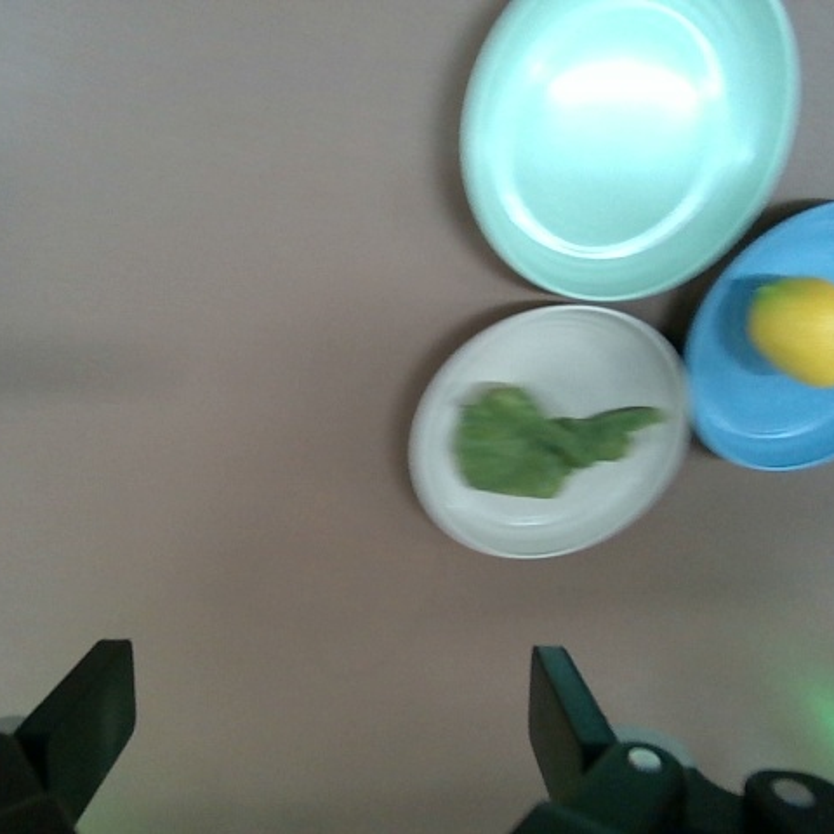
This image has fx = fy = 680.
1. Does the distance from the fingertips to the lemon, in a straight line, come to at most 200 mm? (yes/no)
No
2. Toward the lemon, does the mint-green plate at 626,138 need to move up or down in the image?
Down
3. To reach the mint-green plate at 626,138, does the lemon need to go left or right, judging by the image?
Left
